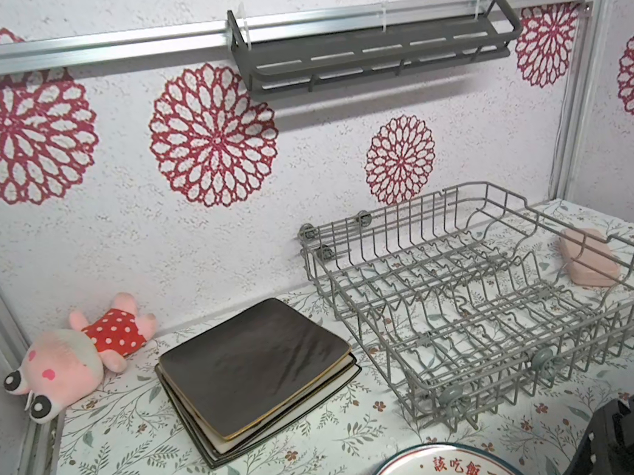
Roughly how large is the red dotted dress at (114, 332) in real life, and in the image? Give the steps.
Physical size ≈ 7.1 cm
Endpoints: (102, 316), (130, 354)
Size in the image = √((130 − 102)² + (354 − 316)²) = 47 px
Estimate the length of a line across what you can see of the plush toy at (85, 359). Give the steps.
Physical size ≈ 9.1 cm
Endpoints: (62, 329), (101, 381)
Size in the image = √((101 − 62)² + (381 − 329)²) = 65 px
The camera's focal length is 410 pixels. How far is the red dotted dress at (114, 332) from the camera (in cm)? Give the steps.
Depth = focal length × physical size ÷ size in the image = 410 × 7.1 ÷ 47 = 61.9 cm
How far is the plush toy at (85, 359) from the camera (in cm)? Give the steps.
Depth = focal length × physical size ÷ size in the image = 410 × 9.1 ÷ 65 = 57.4 cm
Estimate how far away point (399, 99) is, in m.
0.784
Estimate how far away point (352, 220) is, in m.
0.838
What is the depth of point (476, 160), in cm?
92.7
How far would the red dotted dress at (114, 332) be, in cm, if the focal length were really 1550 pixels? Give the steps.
Depth = focal length × physical size ÷ size in the image = 1550 × 7.1 ÷ 47 = 234.1 cm
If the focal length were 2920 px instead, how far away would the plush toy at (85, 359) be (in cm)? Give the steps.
Depth = focal length × physical size ÷ size in the image = 2920 × 9.1 ÷ 65 = 408.8 cm
